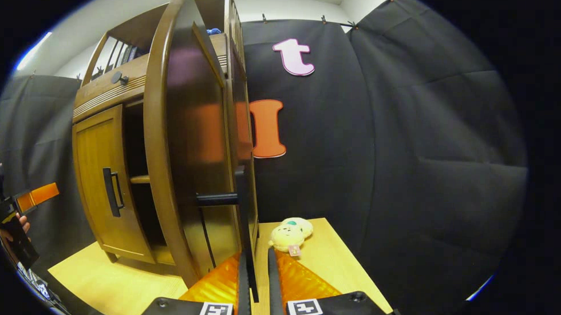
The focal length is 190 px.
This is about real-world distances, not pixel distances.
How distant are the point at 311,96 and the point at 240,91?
0.55m

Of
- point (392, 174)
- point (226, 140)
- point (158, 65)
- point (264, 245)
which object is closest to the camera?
point (158, 65)

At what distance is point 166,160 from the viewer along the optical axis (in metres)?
0.07

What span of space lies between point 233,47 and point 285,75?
53.0 centimetres

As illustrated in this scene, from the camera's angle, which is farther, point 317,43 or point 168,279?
point 317,43

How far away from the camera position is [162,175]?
0.240 feet

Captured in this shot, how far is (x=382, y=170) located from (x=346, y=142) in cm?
26.8

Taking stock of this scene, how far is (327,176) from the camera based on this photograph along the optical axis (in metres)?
0.95

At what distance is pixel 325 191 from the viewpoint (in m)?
0.96

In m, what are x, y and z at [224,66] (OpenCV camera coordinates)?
(-0.115, -0.237, 0.351)

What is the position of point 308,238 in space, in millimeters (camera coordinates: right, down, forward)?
(138, 410, 749)

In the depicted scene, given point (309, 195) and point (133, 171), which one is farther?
point (309, 195)

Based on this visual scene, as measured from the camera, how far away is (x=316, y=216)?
971mm

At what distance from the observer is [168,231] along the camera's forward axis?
0.08 metres

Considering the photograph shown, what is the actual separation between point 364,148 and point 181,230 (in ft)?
3.29

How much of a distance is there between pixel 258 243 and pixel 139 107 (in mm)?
739

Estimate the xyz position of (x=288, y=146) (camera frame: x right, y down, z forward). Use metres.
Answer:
(0.041, -0.067, 0.946)

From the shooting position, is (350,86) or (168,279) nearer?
(168,279)

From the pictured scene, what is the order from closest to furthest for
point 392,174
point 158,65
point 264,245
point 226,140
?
point 158,65, point 226,140, point 264,245, point 392,174

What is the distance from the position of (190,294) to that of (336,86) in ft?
3.50

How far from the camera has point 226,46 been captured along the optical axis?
355 mm

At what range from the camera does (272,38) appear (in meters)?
0.87

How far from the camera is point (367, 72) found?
88.3cm
